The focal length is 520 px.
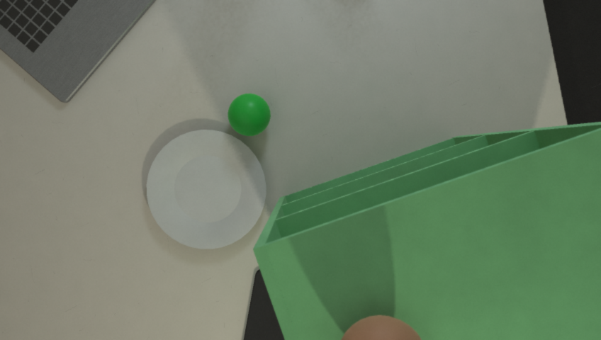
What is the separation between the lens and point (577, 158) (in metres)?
0.40

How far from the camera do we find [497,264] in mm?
403

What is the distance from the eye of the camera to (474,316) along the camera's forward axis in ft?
1.33

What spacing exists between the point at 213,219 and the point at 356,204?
1.204 ft

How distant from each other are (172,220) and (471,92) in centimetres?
52.9

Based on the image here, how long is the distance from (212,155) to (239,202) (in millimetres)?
88

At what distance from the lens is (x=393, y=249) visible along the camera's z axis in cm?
40.3

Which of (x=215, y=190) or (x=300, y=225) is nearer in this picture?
(x=300, y=225)

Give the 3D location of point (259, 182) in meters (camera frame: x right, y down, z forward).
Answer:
(-0.067, 0.020, 0.839)

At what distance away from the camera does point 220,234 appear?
0.85m

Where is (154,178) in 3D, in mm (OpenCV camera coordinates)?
(-235, 14, 840)

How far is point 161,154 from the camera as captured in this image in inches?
32.96

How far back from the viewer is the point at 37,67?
0.84 meters

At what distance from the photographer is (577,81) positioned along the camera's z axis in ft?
5.03

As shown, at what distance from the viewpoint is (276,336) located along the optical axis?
33.66 inches

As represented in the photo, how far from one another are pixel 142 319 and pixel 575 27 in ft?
4.67

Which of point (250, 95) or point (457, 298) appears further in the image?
point (250, 95)

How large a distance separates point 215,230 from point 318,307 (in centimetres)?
46.8

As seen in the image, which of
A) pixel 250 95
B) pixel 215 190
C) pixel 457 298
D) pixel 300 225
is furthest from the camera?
pixel 215 190

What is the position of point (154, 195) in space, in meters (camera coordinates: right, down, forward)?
(-0.236, 0.042, 0.841)

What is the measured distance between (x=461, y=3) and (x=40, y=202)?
760 mm

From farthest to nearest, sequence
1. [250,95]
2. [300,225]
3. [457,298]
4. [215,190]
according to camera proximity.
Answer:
[215,190]
[250,95]
[300,225]
[457,298]
